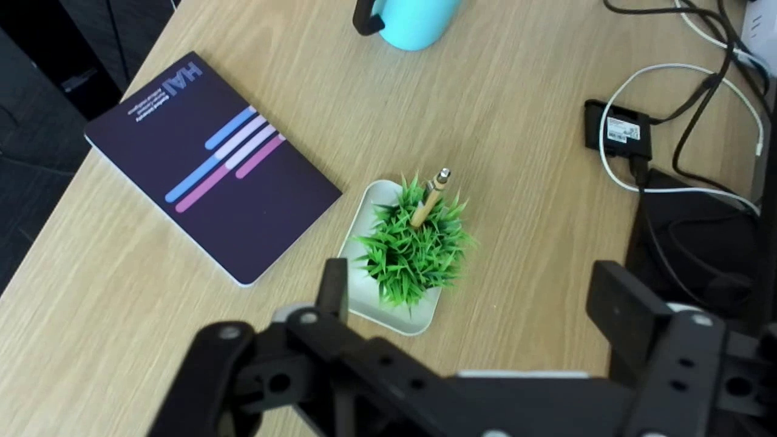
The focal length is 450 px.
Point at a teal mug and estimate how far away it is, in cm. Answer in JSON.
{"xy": [411, 22], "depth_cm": 47.1}
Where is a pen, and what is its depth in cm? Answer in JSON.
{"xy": [435, 186], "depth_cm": 31.6}
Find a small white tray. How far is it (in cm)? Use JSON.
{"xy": [381, 193], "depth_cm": 46.7}
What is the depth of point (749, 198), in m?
0.588
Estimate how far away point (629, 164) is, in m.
0.554
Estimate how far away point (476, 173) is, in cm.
50.2
